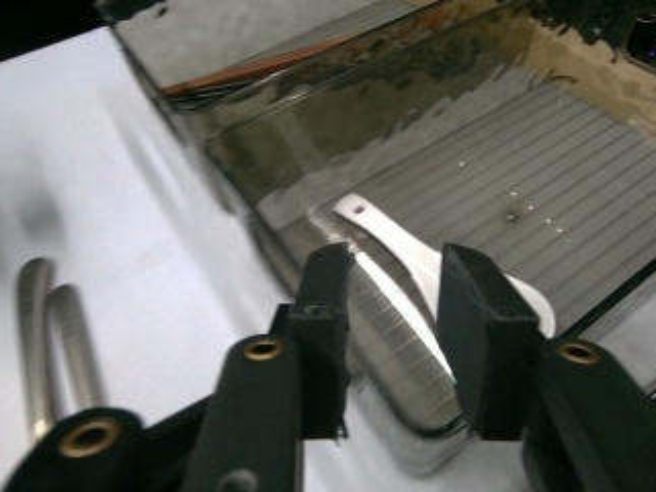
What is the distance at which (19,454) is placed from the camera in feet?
0.67

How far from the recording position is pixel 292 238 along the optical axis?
0.831ft

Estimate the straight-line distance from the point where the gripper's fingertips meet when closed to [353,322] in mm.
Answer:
110

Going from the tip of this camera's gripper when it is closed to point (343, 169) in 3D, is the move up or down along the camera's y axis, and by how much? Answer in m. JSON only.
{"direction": "up", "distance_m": 0.052}

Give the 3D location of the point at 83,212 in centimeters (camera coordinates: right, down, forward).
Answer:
(-15.6, -2.2, 29.1)

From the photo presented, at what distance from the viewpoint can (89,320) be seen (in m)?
0.24

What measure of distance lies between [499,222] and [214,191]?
16.9 cm

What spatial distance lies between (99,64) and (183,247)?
9.37 inches

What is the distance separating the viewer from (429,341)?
0.20 metres

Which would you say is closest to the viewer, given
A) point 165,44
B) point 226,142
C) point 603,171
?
point 226,142

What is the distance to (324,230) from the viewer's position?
0.25 m

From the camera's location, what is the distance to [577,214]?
0.778 ft

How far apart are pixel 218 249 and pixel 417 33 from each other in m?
0.17

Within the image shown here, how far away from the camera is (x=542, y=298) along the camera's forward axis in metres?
0.20

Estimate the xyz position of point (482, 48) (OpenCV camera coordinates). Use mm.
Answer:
(92, -118, 260)

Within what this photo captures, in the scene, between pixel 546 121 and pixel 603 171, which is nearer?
pixel 603 171

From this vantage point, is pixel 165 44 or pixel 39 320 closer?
pixel 39 320

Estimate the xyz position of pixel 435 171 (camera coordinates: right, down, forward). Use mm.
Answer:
(66, -46, 271)

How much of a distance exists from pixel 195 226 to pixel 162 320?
6.2 centimetres

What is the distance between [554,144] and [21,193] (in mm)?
351

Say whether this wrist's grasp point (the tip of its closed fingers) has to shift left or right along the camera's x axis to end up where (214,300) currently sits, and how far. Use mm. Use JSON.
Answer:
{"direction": "left", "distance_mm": 74}

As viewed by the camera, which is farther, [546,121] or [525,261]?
[546,121]

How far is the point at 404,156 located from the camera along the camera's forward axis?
281 millimetres

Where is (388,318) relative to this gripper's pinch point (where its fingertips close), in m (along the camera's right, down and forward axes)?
(0.015, 0.029, 0.103)

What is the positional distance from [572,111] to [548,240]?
0.12 metres

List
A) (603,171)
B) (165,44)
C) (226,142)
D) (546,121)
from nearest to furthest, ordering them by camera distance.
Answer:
(226,142) → (603,171) → (546,121) → (165,44)

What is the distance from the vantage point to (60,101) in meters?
0.37
